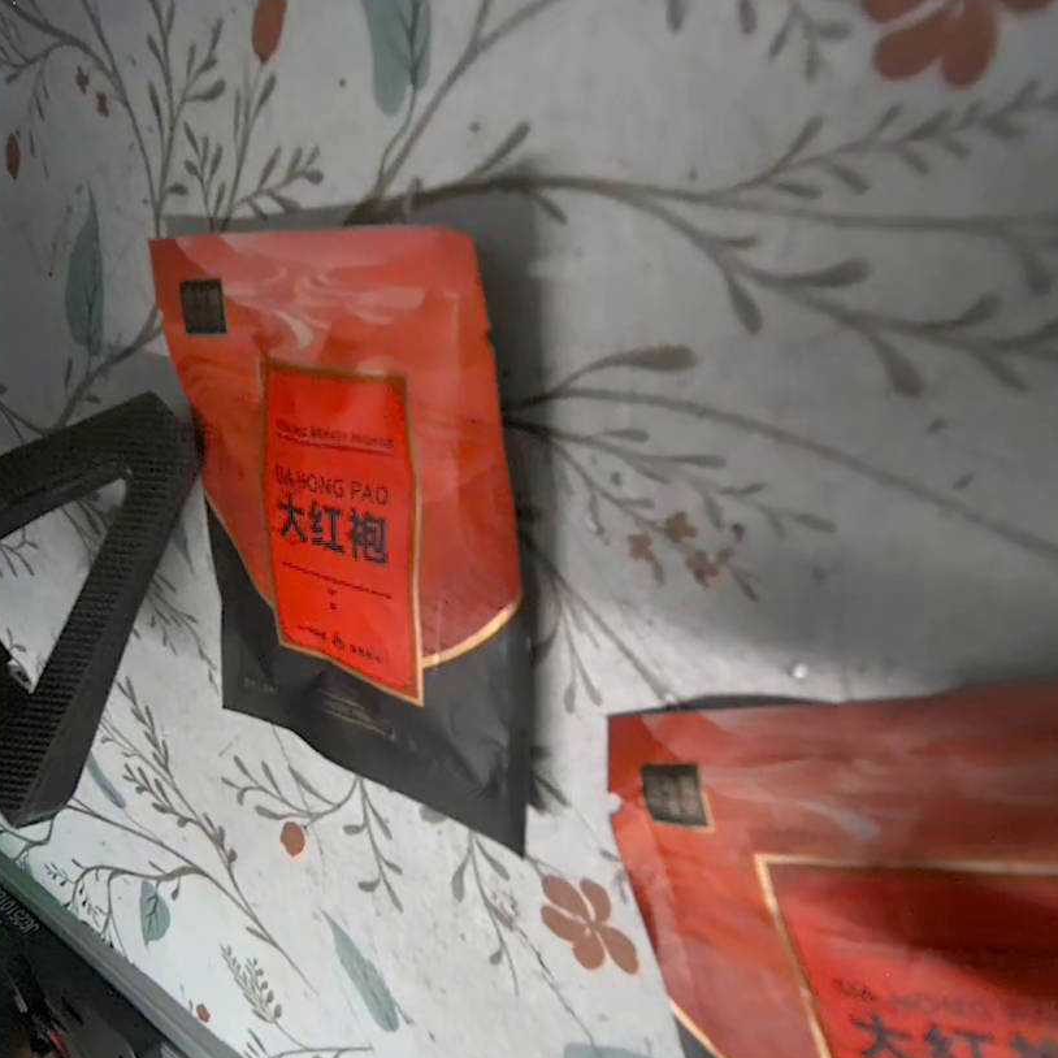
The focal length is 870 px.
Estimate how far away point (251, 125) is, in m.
0.136
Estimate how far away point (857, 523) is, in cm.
9.8
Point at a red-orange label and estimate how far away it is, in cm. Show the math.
Location: (341, 446)
Edge pixels: (337, 374), (344, 667)
Span in the image = sqrt((344 - 337)^2 + (667 - 374)^2) = 293 px
Real span: about 4.7 cm
Depth = focal length * real span / span in the image = 870 * 4.7 / 293 = 14.0 cm
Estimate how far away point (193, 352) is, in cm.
15.7
